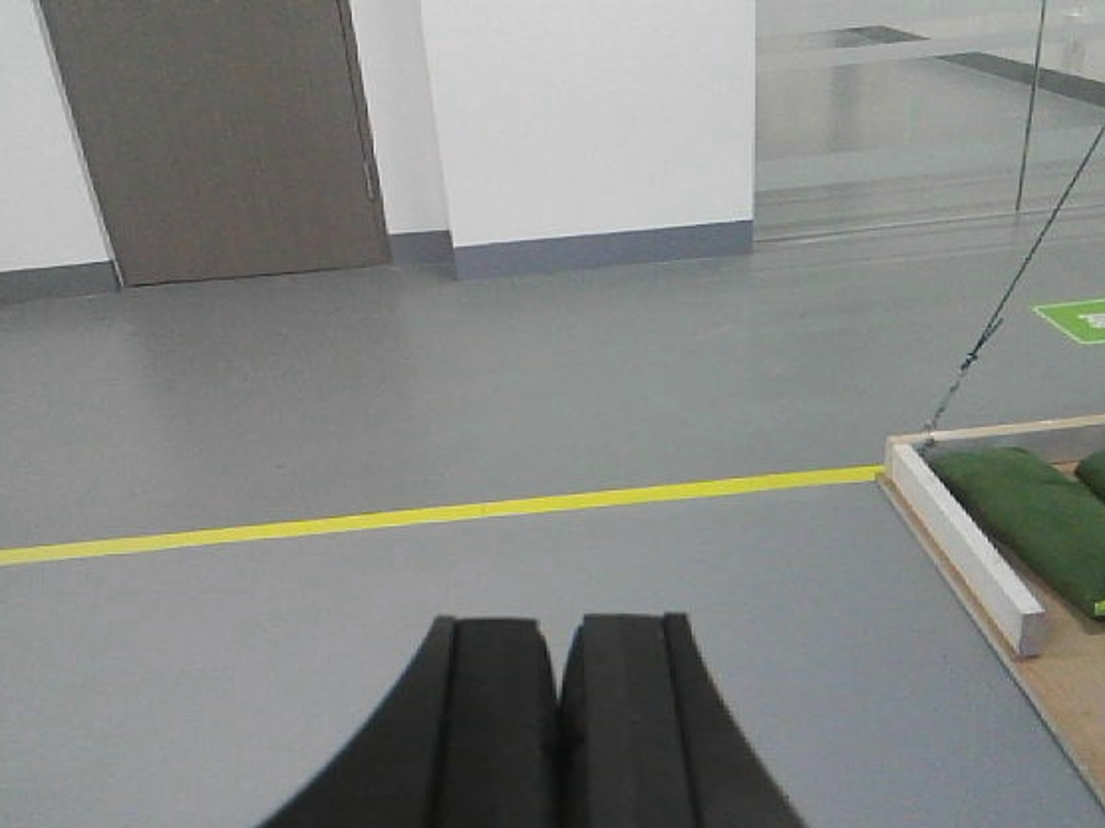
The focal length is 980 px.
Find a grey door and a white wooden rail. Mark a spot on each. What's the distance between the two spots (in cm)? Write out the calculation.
Grey door: pixel (219, 130), depth ≈ 311.4 cm
White wooden rail: pixel (962, 547), depth ≈ 149.4 cm
Offset across the image ≈ 202.0 cm
Depth offset = 311.4 - 149.4 = 162.0 cm
Straight-line distance = sqrt(offset across the image^2 + depth offset^2) = sqrt(202.0^2 + 162.0^2) = 258.9 cm
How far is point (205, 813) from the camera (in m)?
1.253
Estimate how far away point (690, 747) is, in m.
0.102
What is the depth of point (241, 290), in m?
3.194
